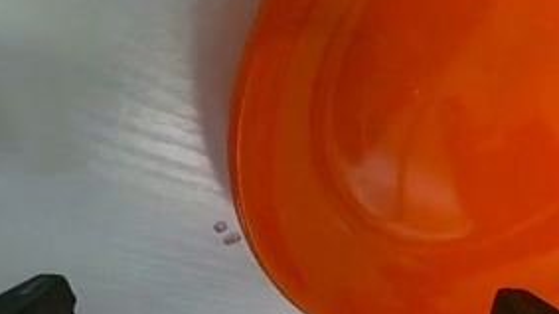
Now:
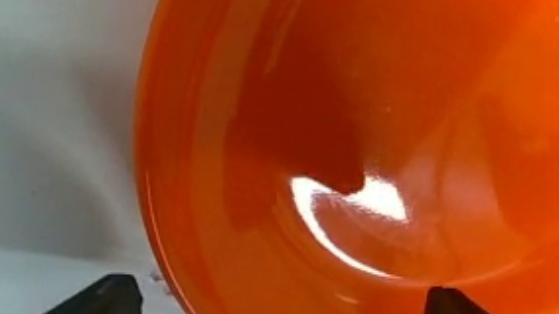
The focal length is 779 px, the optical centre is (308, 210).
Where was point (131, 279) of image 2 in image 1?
moved
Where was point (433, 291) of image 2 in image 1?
on the gripper
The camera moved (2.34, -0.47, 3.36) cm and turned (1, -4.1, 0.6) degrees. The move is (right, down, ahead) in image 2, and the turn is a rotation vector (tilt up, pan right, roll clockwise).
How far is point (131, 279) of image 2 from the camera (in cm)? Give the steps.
In image 1: it moved, so can't triangulate
Depth by eye ≈ 14.4 cm
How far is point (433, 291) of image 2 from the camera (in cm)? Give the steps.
In image 1: it moves with the camera, so can't triangulate
Depth by eye ≈ 13.7 cm
